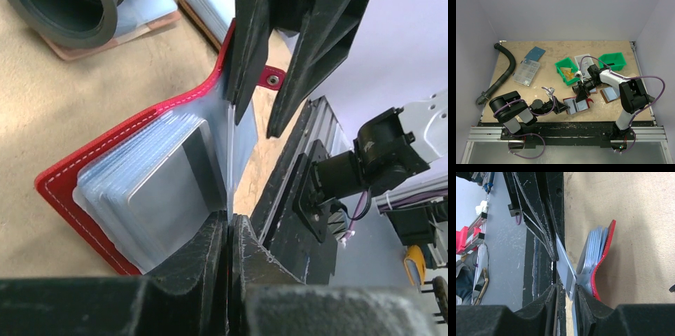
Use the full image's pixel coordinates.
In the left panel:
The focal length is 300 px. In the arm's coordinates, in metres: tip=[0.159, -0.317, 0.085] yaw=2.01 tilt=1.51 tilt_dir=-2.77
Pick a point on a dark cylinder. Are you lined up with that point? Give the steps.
Dark cylinder: pixel (70, 14)
Going straight down, the gripper lands at: (137, 255)
Error right in the image ≈ -0.098 m
Error up in the image ≈ 0.105 m
Image right, in the arm's axes = (cos(yaw), sin(yaw)) = (cos(2.01), sin(2.01)) = (-0.425, 0.905)
Image up, in the arm's axes = (-sin(yaw), cos(yaw)) = (-0.905, -0.425)
Move = error right * image right + error up * image up = -0.098 * (-0.425, 0.905) + 0.105 * (-0.905, -0.425) = (-0.053, -0.133) m
New position = tip + move = (0.159, -0.317) + (-0.053, -0.133) = (0.106, -0.450) m
Distance to move = sqrt((-0.053)^2 + (-0.133)^2) = 0.143 m
Lined up (within 0.02 m)? 0.143 >= 0.02, so no
